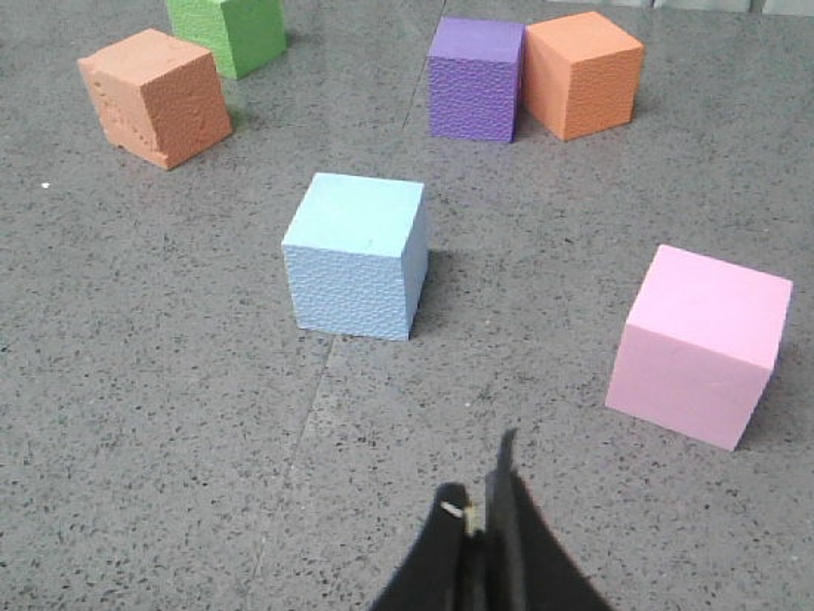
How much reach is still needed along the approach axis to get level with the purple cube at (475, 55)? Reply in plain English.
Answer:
The along-axis distance from the fingertips to the purple cube at (475, 55) works out to 16.7 in.
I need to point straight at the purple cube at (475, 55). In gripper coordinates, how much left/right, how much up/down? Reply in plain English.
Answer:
To center the purple cube at (475, 55) on the tool axis, the gripper moves 0.1 in left and 3.0 in up.
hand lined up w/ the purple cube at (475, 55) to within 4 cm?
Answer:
no
